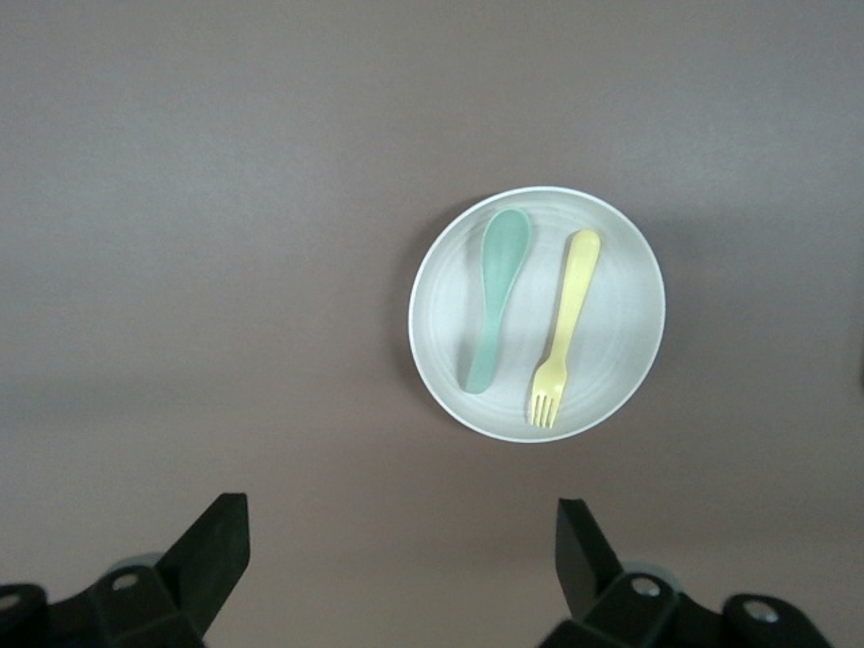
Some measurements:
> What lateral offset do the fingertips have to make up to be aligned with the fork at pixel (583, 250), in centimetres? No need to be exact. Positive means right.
+12
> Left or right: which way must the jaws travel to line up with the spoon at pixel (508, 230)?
right
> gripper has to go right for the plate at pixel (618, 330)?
Yes.
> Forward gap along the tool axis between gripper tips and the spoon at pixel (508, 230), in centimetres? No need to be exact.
24
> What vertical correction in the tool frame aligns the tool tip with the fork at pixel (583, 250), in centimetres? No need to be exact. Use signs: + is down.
-10
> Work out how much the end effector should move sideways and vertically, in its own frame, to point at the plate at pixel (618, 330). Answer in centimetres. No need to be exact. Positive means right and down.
[+16, -4]
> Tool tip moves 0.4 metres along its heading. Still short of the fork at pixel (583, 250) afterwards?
No.
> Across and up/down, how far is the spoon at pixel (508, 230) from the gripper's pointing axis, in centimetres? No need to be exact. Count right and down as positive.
[+6, -12]
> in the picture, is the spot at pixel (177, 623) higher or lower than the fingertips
Lower.
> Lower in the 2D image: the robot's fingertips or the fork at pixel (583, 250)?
The robot's fingertips.
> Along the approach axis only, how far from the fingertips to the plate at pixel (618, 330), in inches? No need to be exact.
10
